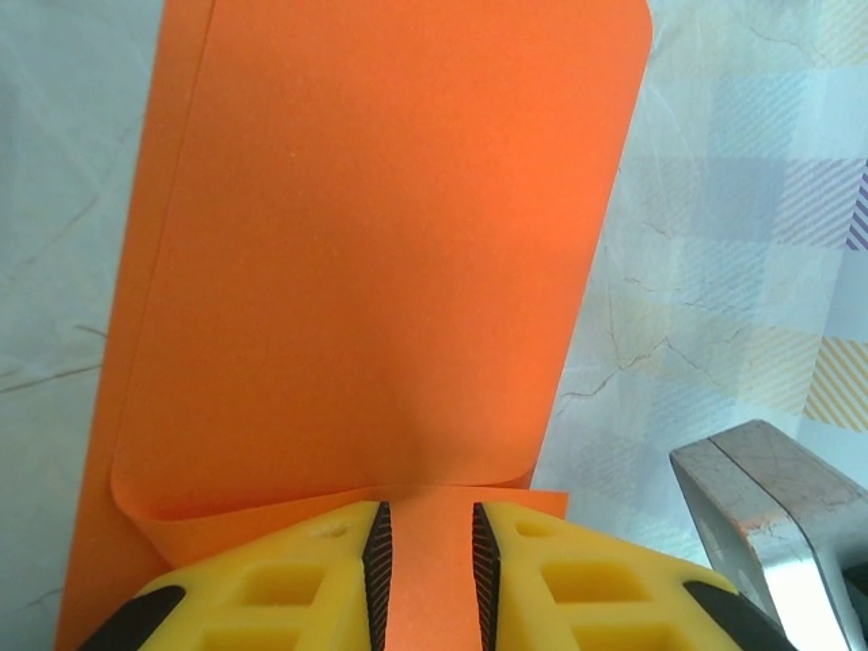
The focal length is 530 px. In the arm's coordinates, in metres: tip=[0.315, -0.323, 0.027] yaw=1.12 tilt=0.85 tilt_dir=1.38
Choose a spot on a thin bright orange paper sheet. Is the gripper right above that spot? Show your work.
Thin bright orange paper sheet: at (375, 179)
Going straight down, the gripper lands at: (399, 511)
Offset right in the image: about -0.004 m
Offset up in the image: about 0.058 m
Image right, in the arm's axes = (cos(yaw), sin(yaw)) = (cos(1.12), sin(1.12)) = (0.436, 0.900)
Image up, in the arm's axes = (-sin(yaw), cos(yaw)) = (-0.900, 0.436)
Move = offset right * image right + offset up * image up = -0.004 * (0.436, 0.900) + 0.058 * (-0.900, 0.436) = (-0.054, 0.022) m
Goal = tip + move = (0.315, -0.323) + (-0.054, 0.022) = (0.261, -0.301) m
Length of the move = sqrt((-0.054)^2 + 0.022^2) = 0.058 m
Lined up (within 0.02 m)? 0.058 >= 0.02, so no
